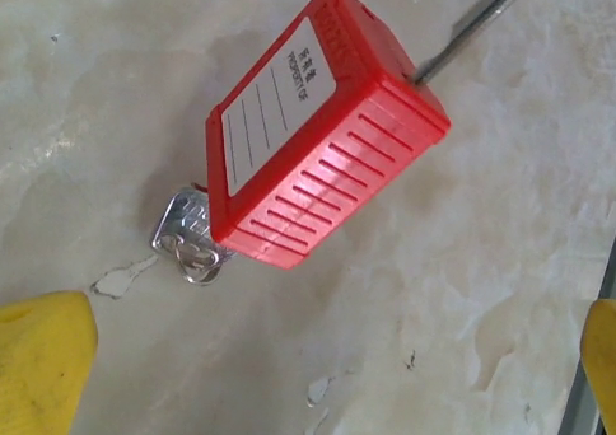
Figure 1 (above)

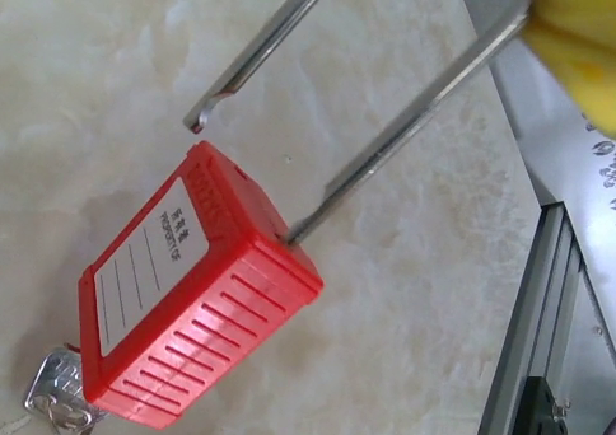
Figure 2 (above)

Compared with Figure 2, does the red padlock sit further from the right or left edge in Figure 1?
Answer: left
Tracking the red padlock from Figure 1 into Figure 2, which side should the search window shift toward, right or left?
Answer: left
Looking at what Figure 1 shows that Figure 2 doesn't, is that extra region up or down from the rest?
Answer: down
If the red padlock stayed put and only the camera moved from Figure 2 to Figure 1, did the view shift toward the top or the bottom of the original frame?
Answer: the bottom
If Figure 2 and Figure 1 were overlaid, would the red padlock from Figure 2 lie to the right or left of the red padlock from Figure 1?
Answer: left
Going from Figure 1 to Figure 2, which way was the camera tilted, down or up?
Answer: up
